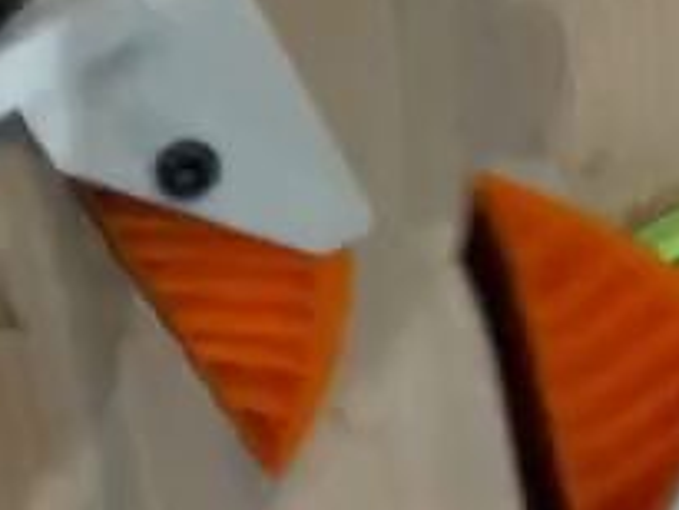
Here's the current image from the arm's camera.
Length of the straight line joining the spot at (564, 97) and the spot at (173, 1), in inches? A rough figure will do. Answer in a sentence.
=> A string stretched from the spot at (564, 97) to the spot at (173, 1) would measure 9 inches.
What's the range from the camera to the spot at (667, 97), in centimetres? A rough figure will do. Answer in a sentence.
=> The depth of the spot at (667, 97) is 38 centimetres.
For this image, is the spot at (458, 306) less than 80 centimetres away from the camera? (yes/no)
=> Yes
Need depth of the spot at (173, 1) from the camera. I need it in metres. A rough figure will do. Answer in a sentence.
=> From where the picture was taken, the spot at (173, 1) is about 0.18 metres away.
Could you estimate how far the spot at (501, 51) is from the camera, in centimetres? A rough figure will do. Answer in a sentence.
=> The distance from the camera to the spot at (501, 51) is 37 centimetres.
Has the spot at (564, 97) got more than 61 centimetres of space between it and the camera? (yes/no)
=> No
